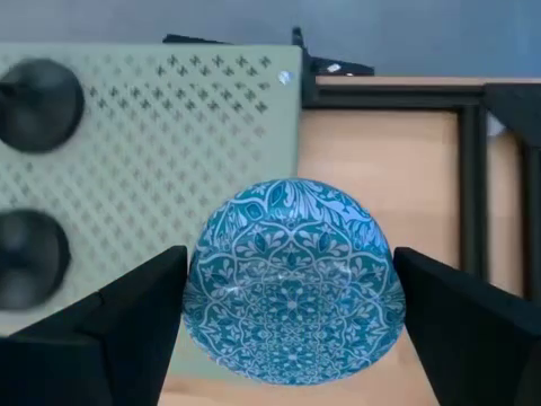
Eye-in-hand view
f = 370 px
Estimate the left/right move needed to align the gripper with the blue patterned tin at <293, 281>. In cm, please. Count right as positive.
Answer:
-0.2
